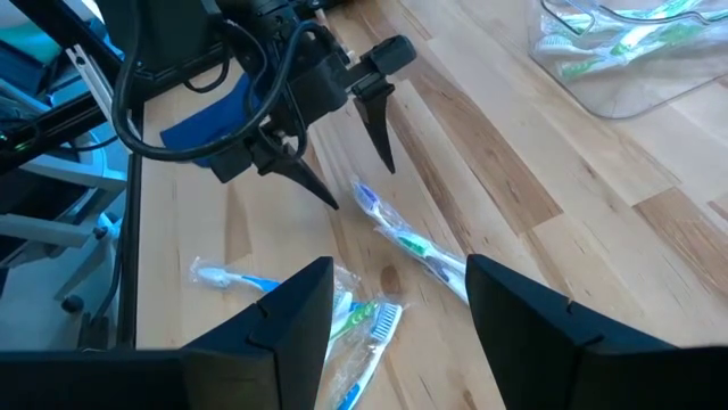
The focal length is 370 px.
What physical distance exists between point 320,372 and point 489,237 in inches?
9.58

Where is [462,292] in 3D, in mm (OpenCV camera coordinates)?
(69, 66, 278)

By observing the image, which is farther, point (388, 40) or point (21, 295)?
point (21, 295)

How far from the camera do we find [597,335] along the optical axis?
0.060 meters

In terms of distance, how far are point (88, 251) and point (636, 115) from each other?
1.864 meters

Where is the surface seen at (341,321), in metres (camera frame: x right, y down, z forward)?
(-0.023, 0.091, 0.288)

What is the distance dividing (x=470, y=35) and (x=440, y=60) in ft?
0.169

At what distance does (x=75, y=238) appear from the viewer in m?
1.048

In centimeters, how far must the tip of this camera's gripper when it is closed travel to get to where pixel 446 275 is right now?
18.8

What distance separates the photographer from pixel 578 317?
0.067 meters

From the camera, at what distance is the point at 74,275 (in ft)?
4.942

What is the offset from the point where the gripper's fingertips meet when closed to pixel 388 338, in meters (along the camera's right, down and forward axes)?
(0.002, 0.082, 0.166)

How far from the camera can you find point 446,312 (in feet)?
0.927

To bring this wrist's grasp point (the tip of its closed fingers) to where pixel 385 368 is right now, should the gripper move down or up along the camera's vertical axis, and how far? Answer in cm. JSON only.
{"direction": "down", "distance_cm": 10.4}

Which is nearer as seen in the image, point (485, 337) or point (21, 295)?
point (485, 337)

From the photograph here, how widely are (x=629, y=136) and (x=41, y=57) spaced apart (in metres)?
3.709

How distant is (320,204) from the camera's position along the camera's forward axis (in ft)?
1.220

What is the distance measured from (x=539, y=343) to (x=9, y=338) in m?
2.194

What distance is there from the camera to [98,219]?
1136 millimetres

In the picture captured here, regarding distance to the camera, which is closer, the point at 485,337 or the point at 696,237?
the point at 485,337

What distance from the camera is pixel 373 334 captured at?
0.281m

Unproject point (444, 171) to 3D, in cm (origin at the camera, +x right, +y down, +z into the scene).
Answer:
(6.9, -3.2, 35.1)

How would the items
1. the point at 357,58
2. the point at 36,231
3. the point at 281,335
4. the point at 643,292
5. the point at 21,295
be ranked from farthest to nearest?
the point at 21,295, the point at 36,231, the point at 357,58, the point at 643,292, the point at 281,335

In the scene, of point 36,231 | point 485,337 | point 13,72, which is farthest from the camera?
point 13,72

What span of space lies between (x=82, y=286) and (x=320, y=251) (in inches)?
66.67

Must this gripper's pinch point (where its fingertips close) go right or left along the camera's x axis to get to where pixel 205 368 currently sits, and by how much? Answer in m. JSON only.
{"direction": "left", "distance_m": 0.028}

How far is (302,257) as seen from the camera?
13.58 inches
